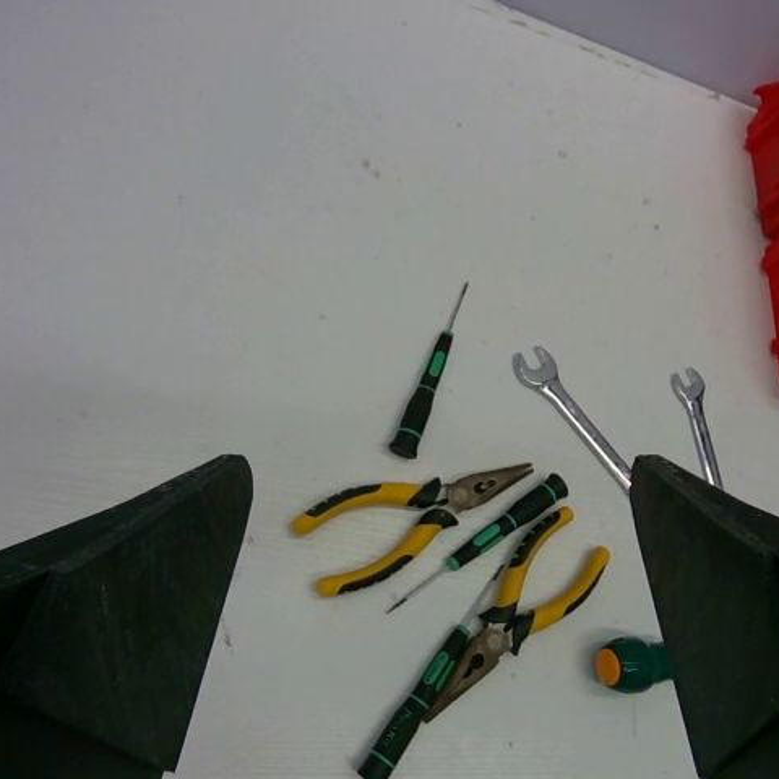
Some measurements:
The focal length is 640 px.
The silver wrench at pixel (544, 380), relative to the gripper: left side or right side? right
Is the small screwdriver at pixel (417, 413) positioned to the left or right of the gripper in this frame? left
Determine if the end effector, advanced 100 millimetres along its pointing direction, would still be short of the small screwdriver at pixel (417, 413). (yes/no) yes
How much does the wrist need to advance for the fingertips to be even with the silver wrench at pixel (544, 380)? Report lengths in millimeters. 226 millimetres
